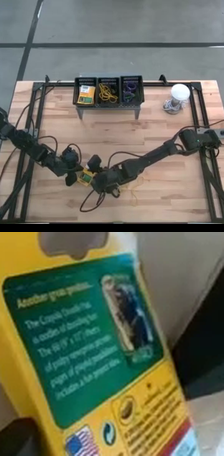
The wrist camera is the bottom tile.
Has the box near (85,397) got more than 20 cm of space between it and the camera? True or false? false
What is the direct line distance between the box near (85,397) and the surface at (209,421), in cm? 8.3 cm
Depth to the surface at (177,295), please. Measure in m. 0.183 m
